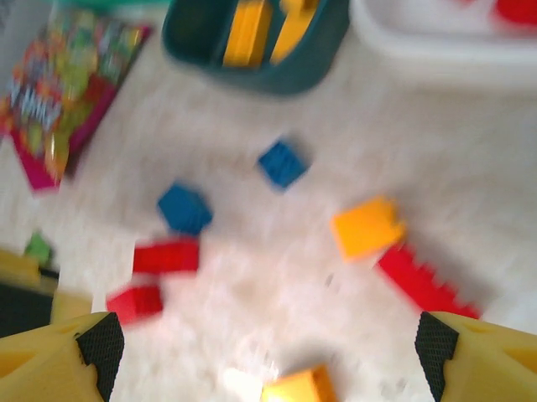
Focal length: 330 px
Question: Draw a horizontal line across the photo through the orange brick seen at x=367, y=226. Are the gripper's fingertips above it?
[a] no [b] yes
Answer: a

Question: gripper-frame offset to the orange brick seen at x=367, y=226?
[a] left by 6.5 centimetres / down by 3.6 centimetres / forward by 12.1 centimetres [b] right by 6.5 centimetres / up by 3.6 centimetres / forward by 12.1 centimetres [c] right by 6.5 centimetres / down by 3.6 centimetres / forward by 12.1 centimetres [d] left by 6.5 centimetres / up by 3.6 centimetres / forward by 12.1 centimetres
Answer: c

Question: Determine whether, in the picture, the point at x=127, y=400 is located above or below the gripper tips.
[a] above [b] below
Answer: b

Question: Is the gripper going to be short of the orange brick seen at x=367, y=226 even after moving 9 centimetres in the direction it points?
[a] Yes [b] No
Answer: a

